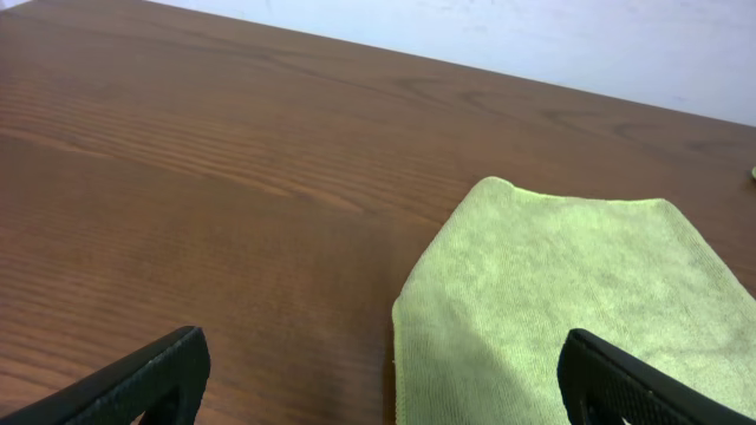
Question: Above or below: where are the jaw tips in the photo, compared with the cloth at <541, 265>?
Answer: In the photo, the jaw tips are below the cloth at <541, 265>.

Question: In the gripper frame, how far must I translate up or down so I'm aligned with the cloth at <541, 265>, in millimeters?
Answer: It's 100 millimeters down.

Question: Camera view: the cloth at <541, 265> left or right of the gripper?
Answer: Easy: right.

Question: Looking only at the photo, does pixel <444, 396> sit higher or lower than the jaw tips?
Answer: In the photo, pixel <444, 396> appears lower than the jaw tips.

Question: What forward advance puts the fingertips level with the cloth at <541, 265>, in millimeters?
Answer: Looks like 187 millimeters.

